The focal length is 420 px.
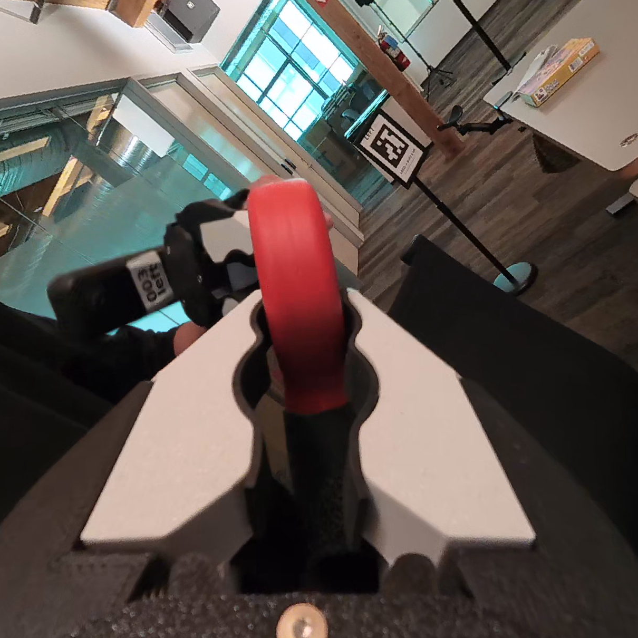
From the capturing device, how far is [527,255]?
90.25 inches

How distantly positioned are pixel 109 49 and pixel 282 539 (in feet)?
12.820

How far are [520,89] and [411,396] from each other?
5.617 ft

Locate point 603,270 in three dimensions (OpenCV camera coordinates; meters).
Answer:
(1.194, -0.193, 1.821)

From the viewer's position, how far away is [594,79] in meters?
1.177

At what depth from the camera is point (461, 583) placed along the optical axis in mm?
59

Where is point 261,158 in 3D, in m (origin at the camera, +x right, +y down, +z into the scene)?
(-0.580, -1.572, 4.309)

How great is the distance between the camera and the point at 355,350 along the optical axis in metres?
0.106

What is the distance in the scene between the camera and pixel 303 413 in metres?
0.136

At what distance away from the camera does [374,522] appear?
6.9cm

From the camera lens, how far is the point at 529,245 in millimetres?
2333

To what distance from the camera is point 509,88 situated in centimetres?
167.4

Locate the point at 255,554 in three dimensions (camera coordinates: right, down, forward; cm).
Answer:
(-5.3, 19.8, 34.3)

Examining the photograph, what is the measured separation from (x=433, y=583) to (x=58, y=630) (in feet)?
0.160

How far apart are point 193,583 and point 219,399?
0.125 feet

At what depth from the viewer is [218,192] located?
365.8 cm
